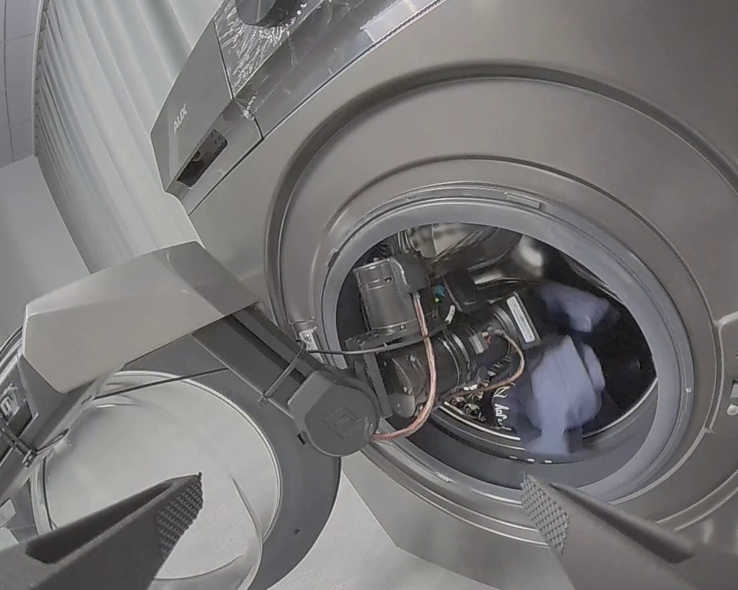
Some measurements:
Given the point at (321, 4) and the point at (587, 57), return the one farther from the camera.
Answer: The point at (321, 4)
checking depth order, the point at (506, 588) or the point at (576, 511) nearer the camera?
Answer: The point at (576, 511)
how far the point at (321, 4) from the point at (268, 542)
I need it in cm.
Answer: 53.6cm
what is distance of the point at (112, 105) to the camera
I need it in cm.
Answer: 131.2cm
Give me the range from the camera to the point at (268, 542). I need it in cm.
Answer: 37.1cm
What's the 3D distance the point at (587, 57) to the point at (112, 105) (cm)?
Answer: 197.0cm
